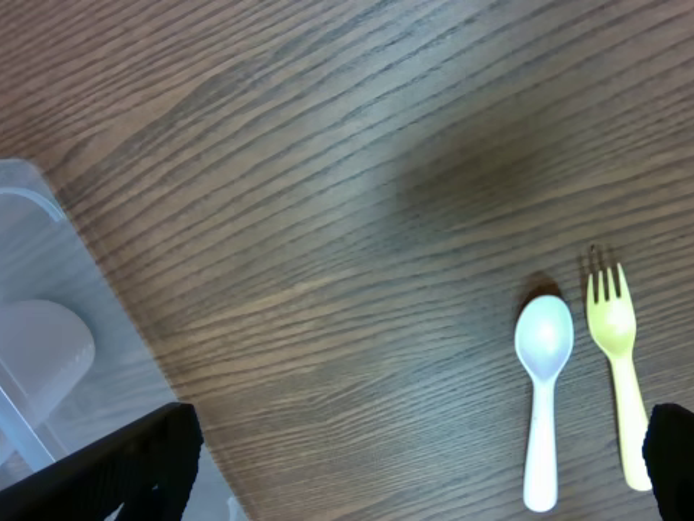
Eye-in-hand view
Q: Tell me if the fingertips are on the left or right side of the green fork at (610, 311) as seen in the image.
A: Left.
Q: what's the camera-frame offset from the white spoon at (545, 320) to the green fork at (610, 311) (left/right, up/down, forward/back)? Answer in centimetres.
A: Right by 3.6 centimeters / up by 0.5 centimeters / back by 0.1 centimeters.
